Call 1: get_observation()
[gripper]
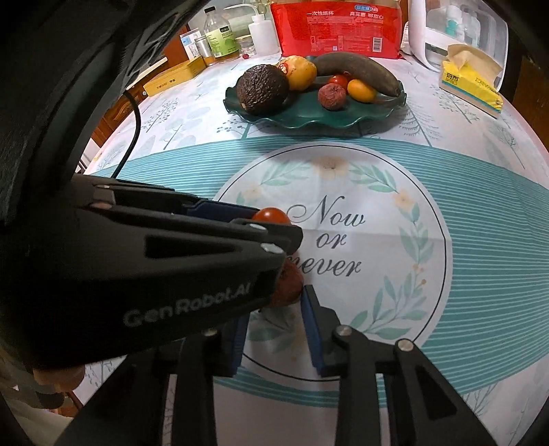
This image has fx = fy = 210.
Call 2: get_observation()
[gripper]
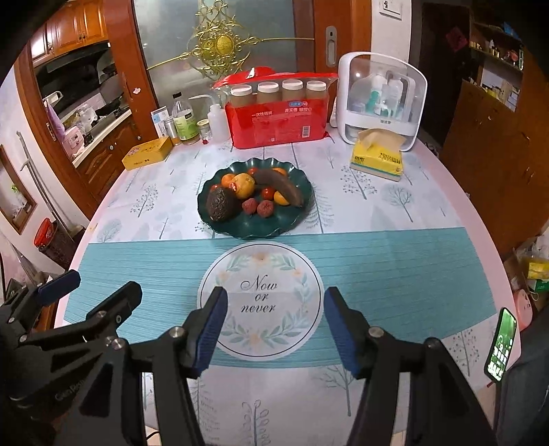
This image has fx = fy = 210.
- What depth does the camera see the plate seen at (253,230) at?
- Close to 38.6 centimetres.
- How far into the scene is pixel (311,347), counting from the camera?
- 26.6 centimetres or so.
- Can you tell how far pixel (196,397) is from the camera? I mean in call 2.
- 22.3 centimetres from the camera.
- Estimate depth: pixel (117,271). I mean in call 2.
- Looks like 35.9 centimetres.
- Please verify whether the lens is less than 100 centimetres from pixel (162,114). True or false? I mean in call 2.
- true
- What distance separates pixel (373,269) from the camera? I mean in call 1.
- Maybe 12.7 centimetres.
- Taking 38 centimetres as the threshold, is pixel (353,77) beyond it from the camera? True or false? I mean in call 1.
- false
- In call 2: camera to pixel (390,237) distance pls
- About 36.6 centimetres.
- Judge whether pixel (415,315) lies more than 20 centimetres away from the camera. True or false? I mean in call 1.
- false
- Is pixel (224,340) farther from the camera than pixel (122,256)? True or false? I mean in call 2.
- false
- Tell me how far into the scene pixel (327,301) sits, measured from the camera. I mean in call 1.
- About 12.5 centimetres.
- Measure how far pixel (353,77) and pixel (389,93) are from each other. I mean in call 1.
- Looks like 6.1 centimetres.
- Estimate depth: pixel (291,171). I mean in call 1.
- It's roughly 17.9 centimetres from the lens.
